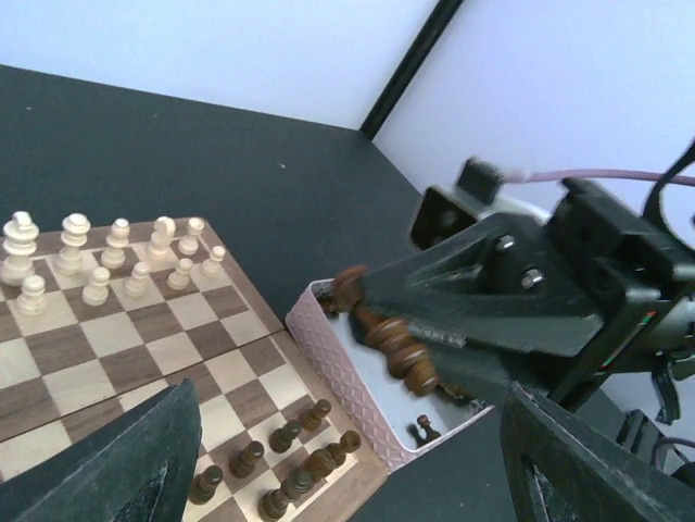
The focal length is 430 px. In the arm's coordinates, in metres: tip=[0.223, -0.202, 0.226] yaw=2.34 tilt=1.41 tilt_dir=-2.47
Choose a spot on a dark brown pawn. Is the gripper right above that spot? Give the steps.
Dark brown pawn: at (242, 464)
Where the gripper would land: below the picture
Offset right in the picture: about 0.027 m
Offset up in the picture: about 0.077 m
Picture right, in the arm's axes = (cos(yaw), sin(yaw)) = (cos(2.34), sin(2.34)) = (-0.696, 0.718)
Picture up, in the arm's axes = (-sin(yaw), cos(yaw)) = (-0.718, -0.696)
Move = offset right * picture right + offset up * picture up = 0.027 * (-0.696, 0.718) + 0.077 * (-0.718, -0.696) = (-0.074, -0.034) m
Target = tip + move = (0.223, -0.202) + (-0.074, -0.034) = (0.149, -0.236) m
Distance to move = sqrt((-0.074)^2 + (-0.034)^2) = 0.081 m
Lined up (within 0.02 m)? 0.081 >= 0.02, so no
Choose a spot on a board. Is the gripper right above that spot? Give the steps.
Board: at (80, 363)
Where the gripper would land: below the picture
Offset right in the picture: about -0.085 m
Offset up in the picture: about 0.114 m
Picture right, in the arm's axes = (cos(yaw), sin(yaw)) = (cos(2.34), sin(2.34)) = (-0.696, 0.718)
Picture up, in the arm's axes = (-sin(yaw), cos(yaw)) = (-0.718, -0.696)
Move = offset right * picture right + offset up * picture up = -0.085 * (-0.696, 0.718) + 0.114 * (-0.718, -0.696) = (-0.023, -0.140) m
Target = tip + move = (0.223, -0.202) + (-0.023, -0.140) = (0.200, -0.342) m
Distance to move = sqrt((-0.023)^2 + (-0.140)^2) = 0.142 m
Lined up (within 0.02 m)? 0.142 >= 0.02, so no
